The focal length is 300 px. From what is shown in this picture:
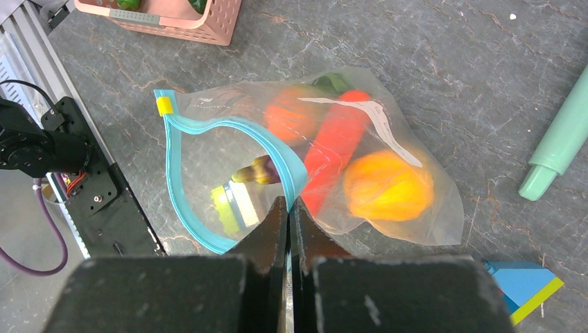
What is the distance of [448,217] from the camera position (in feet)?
1.15

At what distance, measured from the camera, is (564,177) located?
329 millimetres

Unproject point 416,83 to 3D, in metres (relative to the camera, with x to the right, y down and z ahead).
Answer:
(0.154, -0.104, 0.372)

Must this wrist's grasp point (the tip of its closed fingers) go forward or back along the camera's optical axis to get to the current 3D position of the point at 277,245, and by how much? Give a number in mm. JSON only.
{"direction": "back", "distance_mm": 63}

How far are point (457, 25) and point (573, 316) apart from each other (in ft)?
1.15

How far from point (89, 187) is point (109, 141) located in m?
0.08

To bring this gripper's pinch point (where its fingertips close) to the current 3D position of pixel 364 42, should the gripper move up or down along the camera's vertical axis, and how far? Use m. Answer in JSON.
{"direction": "up", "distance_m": 0.180}

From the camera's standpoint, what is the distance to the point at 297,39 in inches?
16.23

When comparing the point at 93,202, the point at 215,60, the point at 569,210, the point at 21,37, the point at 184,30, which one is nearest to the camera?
the point at 569,210

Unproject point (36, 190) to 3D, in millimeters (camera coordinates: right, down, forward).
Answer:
(-430, 39, 499)

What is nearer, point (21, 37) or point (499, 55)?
point (499, 55)

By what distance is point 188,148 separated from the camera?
44.4cm

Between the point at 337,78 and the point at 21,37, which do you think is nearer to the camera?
the point at 337,78

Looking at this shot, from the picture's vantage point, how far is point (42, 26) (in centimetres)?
53.0

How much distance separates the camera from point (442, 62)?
36.6 cm

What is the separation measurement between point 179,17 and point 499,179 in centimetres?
49.0

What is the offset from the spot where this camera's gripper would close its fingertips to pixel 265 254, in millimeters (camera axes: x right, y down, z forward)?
(-6, 6, -72)

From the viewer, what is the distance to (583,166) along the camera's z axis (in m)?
0.33

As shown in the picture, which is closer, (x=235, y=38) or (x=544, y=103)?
(x=544, y=103)

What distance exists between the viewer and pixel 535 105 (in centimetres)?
33.9

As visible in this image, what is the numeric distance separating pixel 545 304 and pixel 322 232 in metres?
0.38

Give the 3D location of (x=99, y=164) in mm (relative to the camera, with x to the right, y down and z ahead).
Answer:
(-305, -5, 470)

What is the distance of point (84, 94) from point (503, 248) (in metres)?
0.65

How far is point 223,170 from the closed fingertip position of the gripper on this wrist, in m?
0.29

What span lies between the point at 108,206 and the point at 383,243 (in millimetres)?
417

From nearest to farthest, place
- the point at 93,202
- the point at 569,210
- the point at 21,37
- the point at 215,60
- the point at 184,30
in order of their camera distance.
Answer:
the point at 569,210, the point at 184,30, the point at 215,60, the point at 93,202, the point at 21,37

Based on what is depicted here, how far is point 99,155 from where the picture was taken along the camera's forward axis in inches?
18.63
